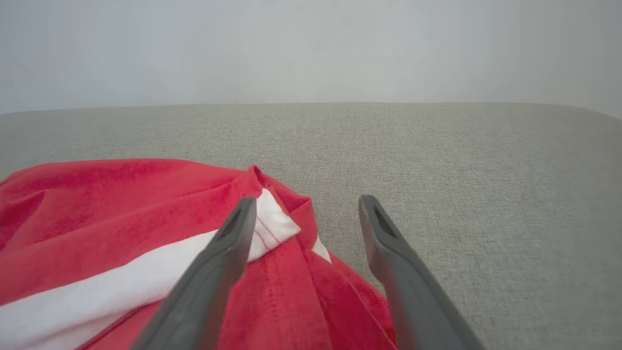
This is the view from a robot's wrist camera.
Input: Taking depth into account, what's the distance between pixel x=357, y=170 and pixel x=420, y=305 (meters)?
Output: 0.153 m
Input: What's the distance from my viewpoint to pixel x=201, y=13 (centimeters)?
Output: 41.9 cm
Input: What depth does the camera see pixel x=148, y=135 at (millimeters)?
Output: 259 mm
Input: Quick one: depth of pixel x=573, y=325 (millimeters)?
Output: 121 mm
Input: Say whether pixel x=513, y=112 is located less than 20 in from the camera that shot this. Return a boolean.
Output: true
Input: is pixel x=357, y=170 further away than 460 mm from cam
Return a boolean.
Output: false
